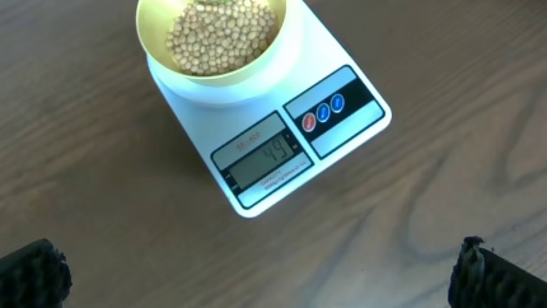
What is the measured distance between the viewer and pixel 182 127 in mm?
372

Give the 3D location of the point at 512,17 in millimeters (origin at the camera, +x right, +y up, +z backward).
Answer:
(216, 124, -370)

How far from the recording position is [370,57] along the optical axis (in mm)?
373

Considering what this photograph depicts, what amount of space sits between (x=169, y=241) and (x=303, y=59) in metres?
0.191

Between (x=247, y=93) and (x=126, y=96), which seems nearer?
(x=247, y=93)

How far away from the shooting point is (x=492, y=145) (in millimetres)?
343

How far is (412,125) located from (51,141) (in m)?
0.328

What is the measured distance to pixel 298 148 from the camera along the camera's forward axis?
1.115ft

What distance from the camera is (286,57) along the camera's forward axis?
33.9 centimetres

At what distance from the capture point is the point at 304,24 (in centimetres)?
36.2

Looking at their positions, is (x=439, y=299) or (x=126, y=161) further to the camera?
(x=126, y=161)

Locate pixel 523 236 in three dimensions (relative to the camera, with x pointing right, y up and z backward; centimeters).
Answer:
(19.1, -6.2, -32.3)

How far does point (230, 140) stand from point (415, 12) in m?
0.211

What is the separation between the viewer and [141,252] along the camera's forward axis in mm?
347

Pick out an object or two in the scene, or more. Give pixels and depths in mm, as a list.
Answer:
- white scale (355, 127): 341 mm

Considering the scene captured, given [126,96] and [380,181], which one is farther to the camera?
[126,96]

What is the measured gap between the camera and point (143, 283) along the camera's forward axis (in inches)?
13.40

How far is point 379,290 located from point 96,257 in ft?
0.761
